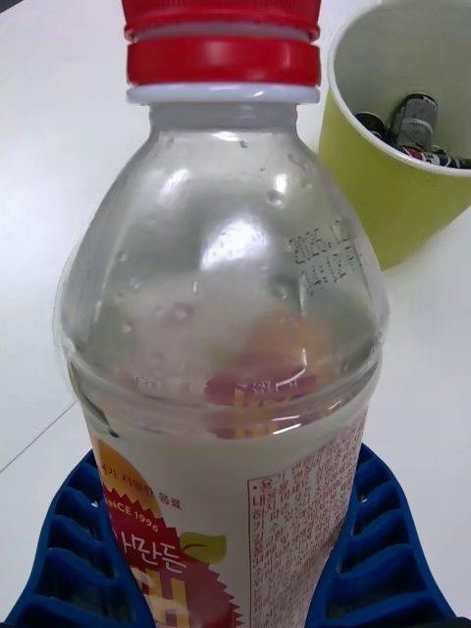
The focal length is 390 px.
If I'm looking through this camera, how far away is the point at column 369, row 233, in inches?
Around 15.7 in
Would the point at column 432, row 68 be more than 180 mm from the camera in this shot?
Yes
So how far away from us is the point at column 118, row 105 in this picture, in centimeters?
Around 57.4 cm
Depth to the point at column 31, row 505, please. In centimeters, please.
Around 40.8 cm
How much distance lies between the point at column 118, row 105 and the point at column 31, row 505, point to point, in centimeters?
Around 54.6 cm
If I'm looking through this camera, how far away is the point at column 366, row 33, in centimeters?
Around 34.8 cm
